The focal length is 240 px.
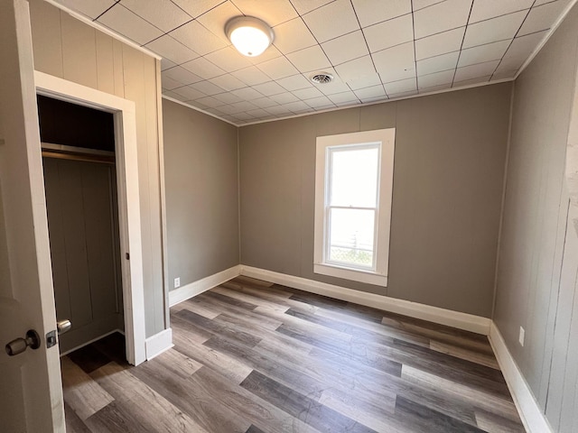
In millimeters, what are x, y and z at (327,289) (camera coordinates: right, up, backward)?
(540, -1022, -3324)

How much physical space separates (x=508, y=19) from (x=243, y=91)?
2.17 meters

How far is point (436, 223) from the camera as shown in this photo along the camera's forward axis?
2.62 meters

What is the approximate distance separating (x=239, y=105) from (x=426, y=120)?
7.21 feet

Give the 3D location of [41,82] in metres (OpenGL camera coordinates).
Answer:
(-1.43, 0.77, -1.36)

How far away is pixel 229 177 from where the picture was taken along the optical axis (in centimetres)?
378

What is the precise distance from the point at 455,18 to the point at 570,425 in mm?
2278

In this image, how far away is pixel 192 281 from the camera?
10.7ft

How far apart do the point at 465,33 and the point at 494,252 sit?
1.96 metres

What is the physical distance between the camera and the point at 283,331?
8.11 ft

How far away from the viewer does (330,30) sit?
1586mm

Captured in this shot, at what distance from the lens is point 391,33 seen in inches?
63.7

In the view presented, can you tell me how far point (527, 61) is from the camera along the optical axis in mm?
1890

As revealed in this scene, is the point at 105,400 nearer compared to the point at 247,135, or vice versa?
the point at 105,400

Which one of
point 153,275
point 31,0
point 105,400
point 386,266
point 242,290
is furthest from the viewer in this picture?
point 242,290

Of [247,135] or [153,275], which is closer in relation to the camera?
[153,275]

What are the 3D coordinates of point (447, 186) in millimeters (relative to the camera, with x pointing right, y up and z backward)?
(1699, 324, -2535)

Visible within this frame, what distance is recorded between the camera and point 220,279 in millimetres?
3715

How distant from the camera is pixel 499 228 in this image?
232 centimetres

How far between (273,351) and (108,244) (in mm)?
1939

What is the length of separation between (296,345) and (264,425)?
0.82 meters

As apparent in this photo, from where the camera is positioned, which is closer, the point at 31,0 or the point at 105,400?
the point at 31,0

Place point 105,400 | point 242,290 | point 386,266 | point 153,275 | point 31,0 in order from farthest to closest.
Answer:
1. point 242,290
2. point 386,266
3. point 153,275
4. point 105,400
5. point 31,0
